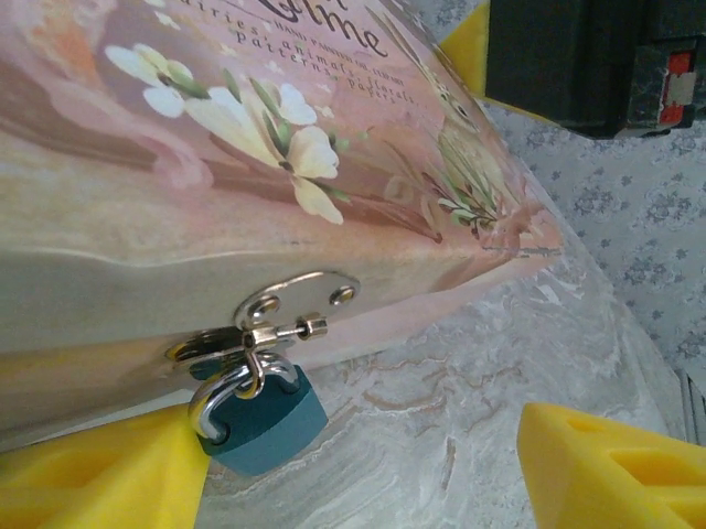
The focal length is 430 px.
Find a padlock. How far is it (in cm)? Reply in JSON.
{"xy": [256, 434], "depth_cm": 8.1}
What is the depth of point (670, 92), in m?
0.133
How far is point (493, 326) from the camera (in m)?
0.273
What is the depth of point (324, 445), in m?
0.146
